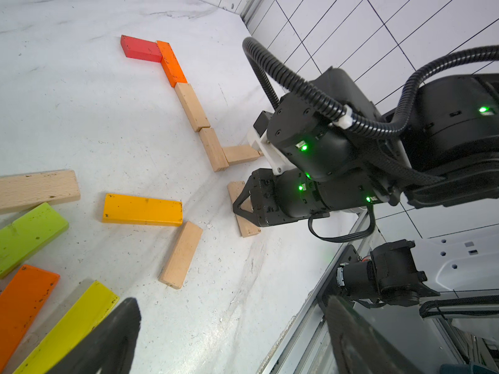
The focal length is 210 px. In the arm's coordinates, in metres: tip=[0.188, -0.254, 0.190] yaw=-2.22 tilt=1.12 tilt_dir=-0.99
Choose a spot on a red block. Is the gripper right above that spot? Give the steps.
Red block: pixel (140, 48)
Spot straight below the gripper: (131, 316)
Error right in the picture ≈ -0.073 m, after correcting for the viewing angle (in raw pixels, the point is right of the landing spot)
Error up in the picture ≈ 0.364 m
Picture right, in the arm's axes = (cos(yaw), sin(yaw)) = (cos(-2.22), sin(-2.22)) = (-0.605, -0.797)
Picture up, in the arm's axes = (-sin(yaw), cos(yaw)) = (0.797, -0.605)
Move = error right · picture right + error up · picture up = -0.073 · (-0.605, -0.797) + 0.364 · (0.797, -0.605) = (0.334, -0.162) m
New position = tip + move = (0.188, -0.254) + (0.334, -0.162) = (0.522, -0.416) m
Length of the move = √(0.334² + (-0.162)²) = 0.371 m
Lined up (within 0.02 m)? 0.371 ≥ 0.02, so no
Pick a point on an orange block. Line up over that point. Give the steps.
Orange block: pixel (172, 62)
Spot straight below the gripper: (131, 316)
Error right in the picture ≈ -0.019 m, after correcting for the viewing angle (in raw pixels, the point is right of the landing spot)
Error up in the picture ≈ 0.375 m
Picture right, in the arm's axes = (cos(yaw), sin(yaw)) = (cos(-2.22), sin(-2.22)) = (-0.605, -0.797)
Picture up, in the arm's axes = (-sin(yaw), cos(yaw)) = (0.797, -0.605)
Move = error right · picture right + error up · picture up = -0.019 · (-0.605, -0.797) + 0.375 · (0.797, -0.605) = (0.310, -0.212) m
New position = tip + move = (0.188, -0.254) + (0.310, -0.212) = (0.498, -0.466) m
Length of the move = √(0.310² + (-0.212)²) = 0.376 m
Lined up before moving (within 0.02 m)? 0.376 ≥ 0.02, so no
